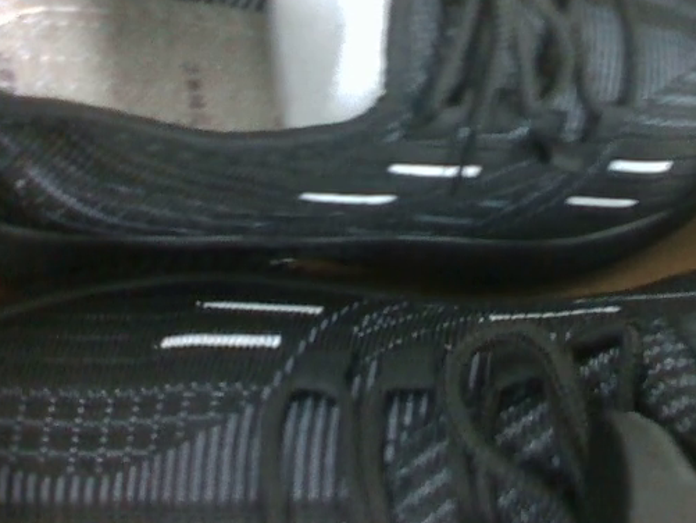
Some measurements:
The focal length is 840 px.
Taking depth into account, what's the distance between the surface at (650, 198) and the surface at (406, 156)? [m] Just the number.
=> 0.078
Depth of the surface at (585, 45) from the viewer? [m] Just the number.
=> 0.170
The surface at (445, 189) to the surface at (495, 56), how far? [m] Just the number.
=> 0.030
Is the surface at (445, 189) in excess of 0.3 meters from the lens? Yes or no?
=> no
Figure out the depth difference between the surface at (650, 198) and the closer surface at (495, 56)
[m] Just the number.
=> 0.053
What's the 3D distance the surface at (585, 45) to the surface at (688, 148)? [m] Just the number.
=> 0.048
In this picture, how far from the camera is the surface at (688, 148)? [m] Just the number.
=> 0.201
